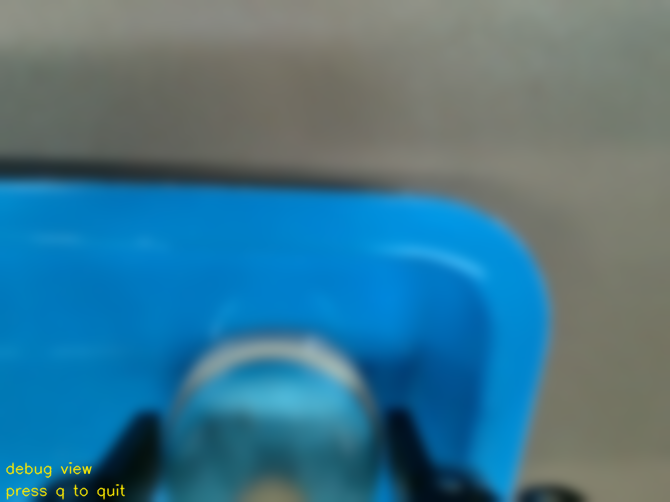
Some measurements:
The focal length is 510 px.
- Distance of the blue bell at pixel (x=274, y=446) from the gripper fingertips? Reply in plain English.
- The separation between the fingertips and the blue bell at pixel (x=274, y=446) measures 4.4 centimetres.
